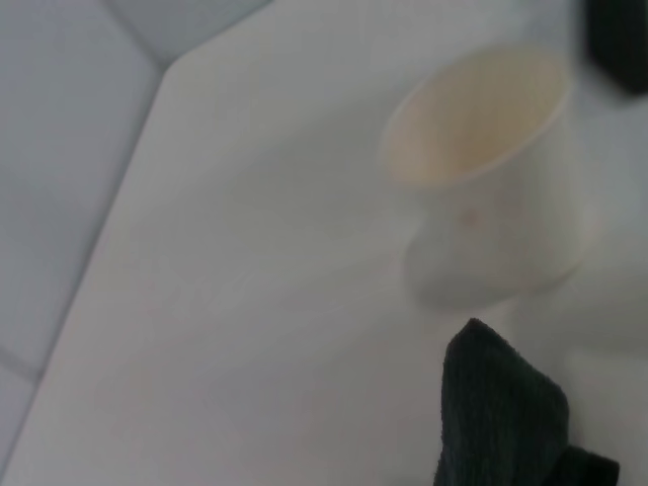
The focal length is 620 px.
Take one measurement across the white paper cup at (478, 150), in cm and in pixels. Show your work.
Physical span ≈ 10.7 cm
Opposite edges: (471, 52), (491, 303)
Apparent span = sqrt((491 - 471)^2 + (303 - 52)^2) = 252 px
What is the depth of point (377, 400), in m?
0.274
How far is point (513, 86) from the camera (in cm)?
24.5
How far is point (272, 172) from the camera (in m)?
0.438
